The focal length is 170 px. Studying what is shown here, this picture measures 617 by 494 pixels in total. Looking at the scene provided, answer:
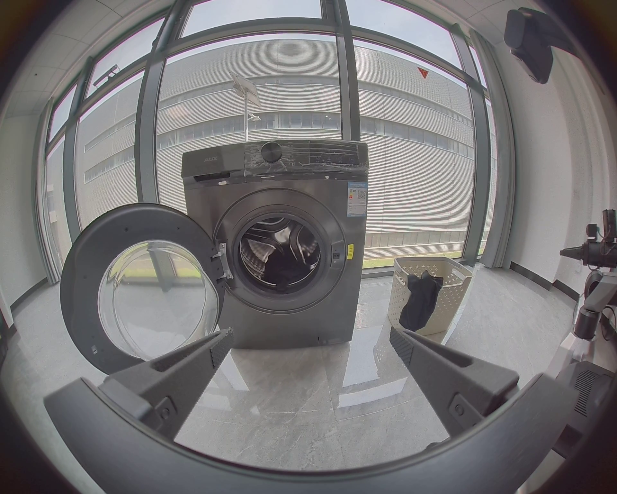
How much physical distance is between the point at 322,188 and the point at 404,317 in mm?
621

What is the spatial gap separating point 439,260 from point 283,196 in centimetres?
91.9

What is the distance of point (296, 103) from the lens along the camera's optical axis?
2.981 feet

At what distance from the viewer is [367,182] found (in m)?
0.496

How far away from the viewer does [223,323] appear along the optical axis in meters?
0.612

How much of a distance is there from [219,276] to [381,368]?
0.737 m

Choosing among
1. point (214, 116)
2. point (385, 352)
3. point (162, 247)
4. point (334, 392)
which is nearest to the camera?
point (162, 247)

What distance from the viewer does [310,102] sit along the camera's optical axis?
0.911 metres

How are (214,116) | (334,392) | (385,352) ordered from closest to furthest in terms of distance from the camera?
(334,392) < (385,352) < (214,116)

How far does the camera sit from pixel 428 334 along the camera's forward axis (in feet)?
2.263

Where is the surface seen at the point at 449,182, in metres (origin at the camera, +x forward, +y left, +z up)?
(1.171, -1.276, 0.577)

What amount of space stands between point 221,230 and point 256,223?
120mm

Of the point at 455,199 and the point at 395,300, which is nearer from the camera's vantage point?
the point at 395,300

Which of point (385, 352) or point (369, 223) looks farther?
point (369, 223)

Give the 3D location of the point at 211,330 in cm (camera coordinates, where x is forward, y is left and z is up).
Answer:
(37.7, 25.6, -22.1)

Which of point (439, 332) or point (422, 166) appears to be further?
point (422, 166)

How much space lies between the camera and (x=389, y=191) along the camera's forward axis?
114.0 cm

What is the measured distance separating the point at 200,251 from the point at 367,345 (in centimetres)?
79.6

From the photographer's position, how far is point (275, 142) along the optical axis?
0.428 meters

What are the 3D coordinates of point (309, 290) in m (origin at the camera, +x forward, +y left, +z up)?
(0.601, -0.007, -0.159)

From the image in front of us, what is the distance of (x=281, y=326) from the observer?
2.097 feet

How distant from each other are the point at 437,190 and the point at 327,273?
1.336 metres

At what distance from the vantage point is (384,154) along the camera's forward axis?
1.048 m
